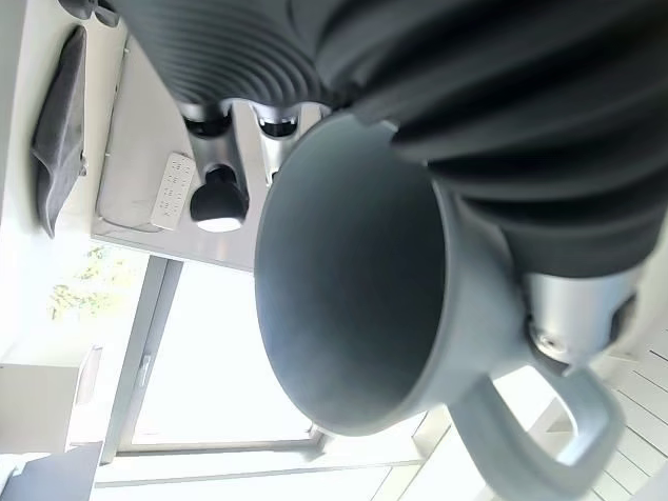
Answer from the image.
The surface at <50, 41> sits 39.0 centimeters from the camera.
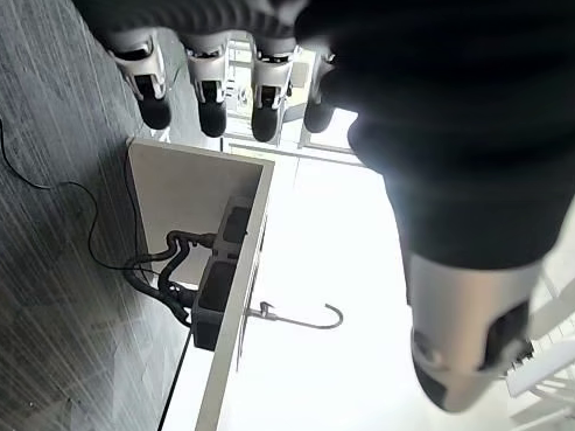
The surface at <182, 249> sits 158.8 centimeters from the camera.
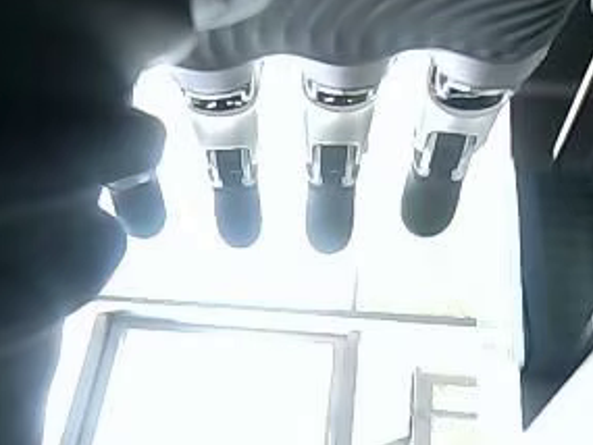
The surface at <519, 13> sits 9.2 centimeters from the camera.
